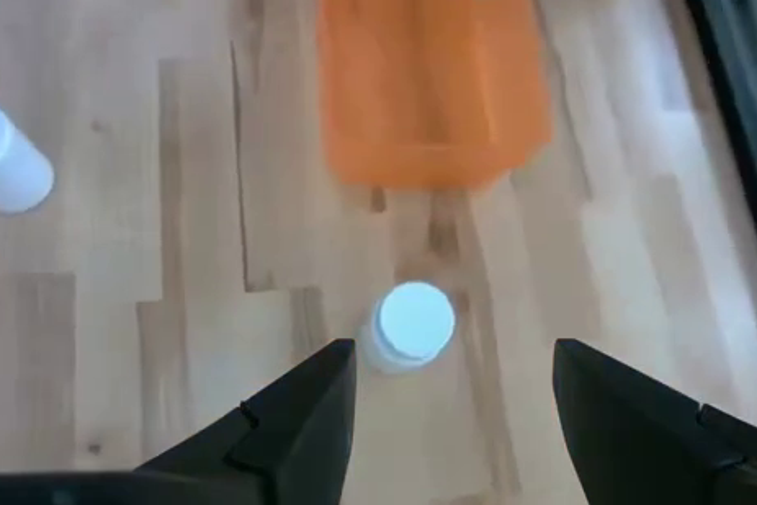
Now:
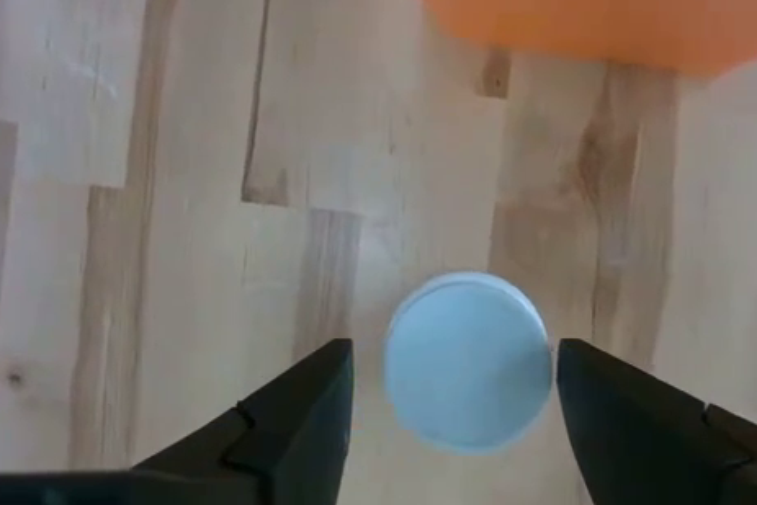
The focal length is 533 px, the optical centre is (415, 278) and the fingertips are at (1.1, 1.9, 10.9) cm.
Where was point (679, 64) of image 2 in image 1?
[466, 184]
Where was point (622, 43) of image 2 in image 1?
[437, 177]
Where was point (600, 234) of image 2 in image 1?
[451, 271]
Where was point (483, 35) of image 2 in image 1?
[364, 180]
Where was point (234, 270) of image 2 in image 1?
[247, 338]
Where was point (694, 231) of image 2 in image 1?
[495, 263]
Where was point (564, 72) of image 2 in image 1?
[411, 195]
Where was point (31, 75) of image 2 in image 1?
[81, 239]
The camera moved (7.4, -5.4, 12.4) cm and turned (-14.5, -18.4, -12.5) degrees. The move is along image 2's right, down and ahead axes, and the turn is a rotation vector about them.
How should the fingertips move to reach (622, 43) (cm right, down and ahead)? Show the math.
Same point in image 1: (437, 177)
Lens distortion: small
Without the rotation = (437, 177) rotated by (14.5, 18.4, 12.5) degrees = (669, 42)
Disparity in x = 669 - 622 = 47 px
Pixels from centre = 669 - 415 = 254 px
Depth = (focal length · move right - pixels from centre · move ahead) / disparity = (533 · 7.4 - 254 · 12.4) / 47 = (3944.2 - 3149.6) / 47 = 794.6 / 47 = 16.9 cm
Right of the camera = (x - centre x) · depth / focal length = (622 - 415) · 16.9 / 533 = 6.6 cm
Down from the camera = (y - centre y) · depth / focal length = (43 - 278) · 16.9 / 533 = -7.5 cm
From the fingertips = (right, down, depth) - fingertips = (6.6, -7.5, 16.9) - (1.1, 1.9, 10.9) = (5.5, -9.4, 6.0) cm
Would closing now pinch that exact spot? no
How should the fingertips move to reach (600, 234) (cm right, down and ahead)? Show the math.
Same point in image 1: (451, 271)
Lens distortion: small
Without the rotation = (451, 271) rotated by (14.5, 18.4, 12.5) degrees = (654, 156)
Disparity in y = 156 - 234 = -78 px
Pixels from centre = 156 - 278 = -122 px
Depth = (focal length · move down - pixels from centre · move ahead) / disparity = (533 · (-5.4) - (-122) · 12.4) / (-78) = (-2878.2 - (-1512.8)) / (-78) = -1365.4 / (-78) = 17.5 cm
Right of the camera = (x - centre x) · depth / focal length = (600 - 415) · 17.5 / 533 = 6.1 cm
Down from the camera = (y - centre y) · depth / focal length = (234 - 278) · 17.5 / 533 = -1.4 cm
From the fingertips = (right, down, depth) - fingertips = (6.1, -1.4, 17.5) - (1.1, 1.9, 10.9) = (5.0, -3.3, 6.6) cm
Would closing now pinch that exact spot? no
